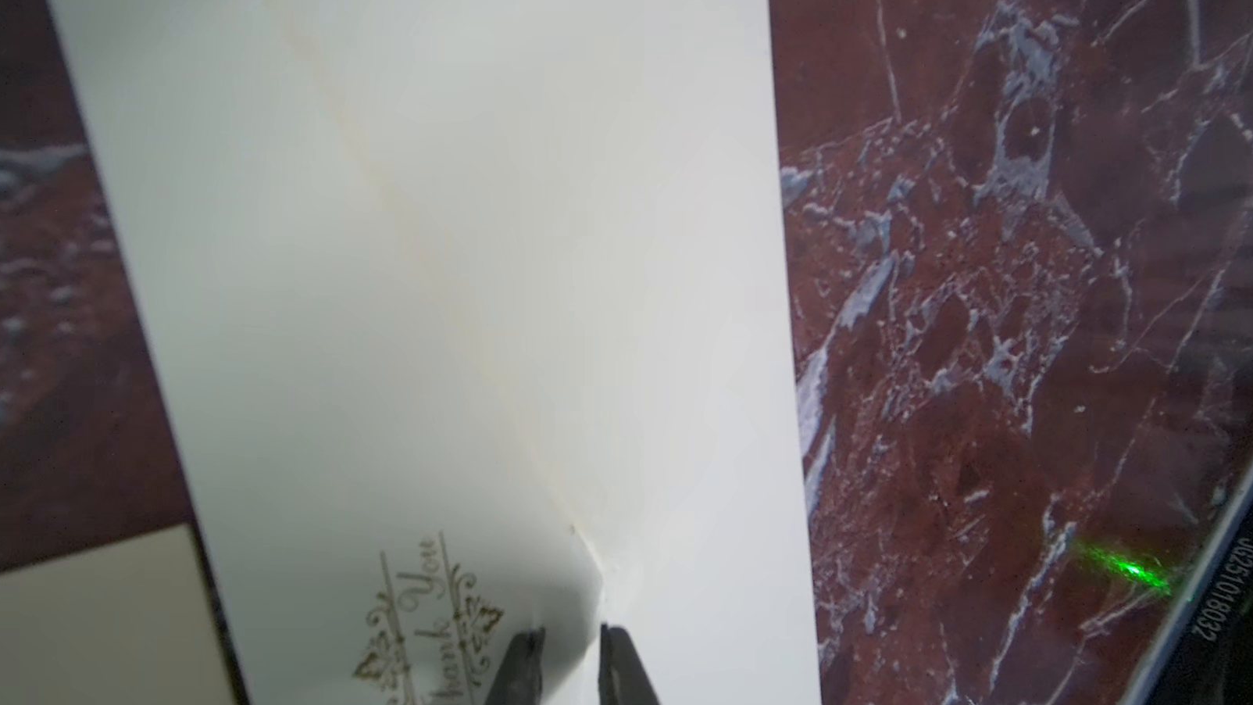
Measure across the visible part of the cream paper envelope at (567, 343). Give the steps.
True size ≈ 11.3 cm
Edge pixels: (157, 375), (790, 326)
Size in pixels = √((790 - 157)² + (375 - 326)²) = 635 px
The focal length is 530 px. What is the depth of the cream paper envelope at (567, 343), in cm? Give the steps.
Depth = focal length · true size / size in pixels = 530 · 11.3 / 635 = 9.4 cm
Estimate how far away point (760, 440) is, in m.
0.12
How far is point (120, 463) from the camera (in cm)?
7.2
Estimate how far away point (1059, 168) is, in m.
0.14
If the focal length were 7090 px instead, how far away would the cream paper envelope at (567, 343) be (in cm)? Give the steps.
Depth = focal length · true size / size in pixels = 7090 · 11.3 / 635 = 126.2 cm
